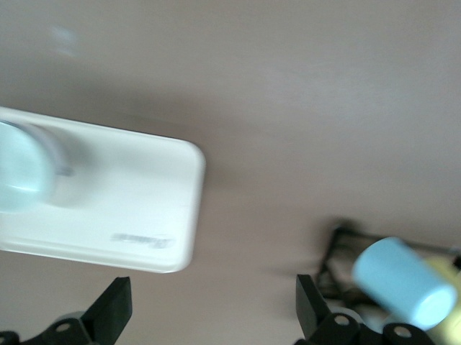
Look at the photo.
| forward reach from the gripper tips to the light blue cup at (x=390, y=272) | 160 mm. |
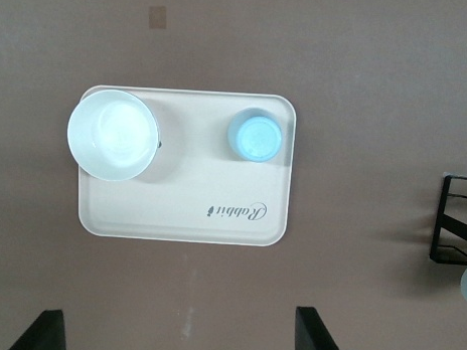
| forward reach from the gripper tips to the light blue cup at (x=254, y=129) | 318 mm. |
